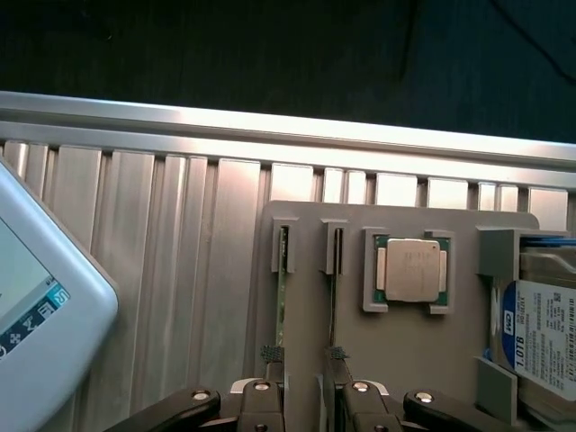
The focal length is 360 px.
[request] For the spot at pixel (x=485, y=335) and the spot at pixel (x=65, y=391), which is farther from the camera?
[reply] the spot at pixel (x=485, y=335)
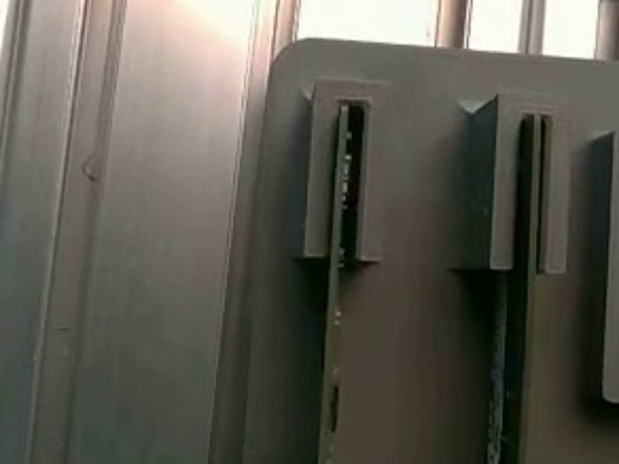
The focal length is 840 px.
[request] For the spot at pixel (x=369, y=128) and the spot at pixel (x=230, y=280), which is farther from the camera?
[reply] the spot at pixel (x=230, y=280)
